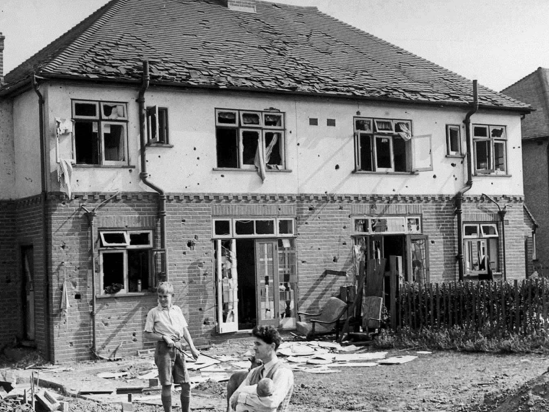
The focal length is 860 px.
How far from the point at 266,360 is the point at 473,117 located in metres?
18.4

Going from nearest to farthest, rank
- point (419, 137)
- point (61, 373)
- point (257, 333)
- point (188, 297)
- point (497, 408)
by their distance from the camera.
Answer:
point (257, 333) < point (497, 408) < point (61, 373) < point (188, 297) < point (419, 137)

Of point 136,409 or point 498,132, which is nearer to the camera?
point 136,409

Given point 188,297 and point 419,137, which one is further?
point 419,137

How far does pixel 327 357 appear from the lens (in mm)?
17783

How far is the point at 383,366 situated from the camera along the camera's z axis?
53.6 feet

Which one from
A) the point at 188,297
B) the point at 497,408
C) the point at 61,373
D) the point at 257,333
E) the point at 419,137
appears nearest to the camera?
the point at 257,333

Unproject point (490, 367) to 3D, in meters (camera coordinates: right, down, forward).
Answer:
(3.78, 2.82, 15.19)

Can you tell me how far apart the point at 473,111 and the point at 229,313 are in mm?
9043

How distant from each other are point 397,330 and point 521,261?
7.44 meters

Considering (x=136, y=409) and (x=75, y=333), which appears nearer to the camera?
(x=136, y=409)

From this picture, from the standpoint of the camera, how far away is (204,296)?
65.8 feet

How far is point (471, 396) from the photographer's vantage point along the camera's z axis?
12.3m

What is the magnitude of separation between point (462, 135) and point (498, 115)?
1.61 m

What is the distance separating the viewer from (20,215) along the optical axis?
20.3 metres

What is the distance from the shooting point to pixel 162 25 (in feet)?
73.8

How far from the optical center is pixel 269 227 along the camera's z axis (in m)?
21.2

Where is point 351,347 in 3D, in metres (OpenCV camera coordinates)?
(1.70, 3.10, 19.06)

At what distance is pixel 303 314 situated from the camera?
20963mm

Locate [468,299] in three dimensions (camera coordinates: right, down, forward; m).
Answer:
(4.04, 1.94, 18.12)

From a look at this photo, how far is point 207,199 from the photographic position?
20.2 m

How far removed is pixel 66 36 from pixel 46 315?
9.69 metres

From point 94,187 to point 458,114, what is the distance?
10.7 metres
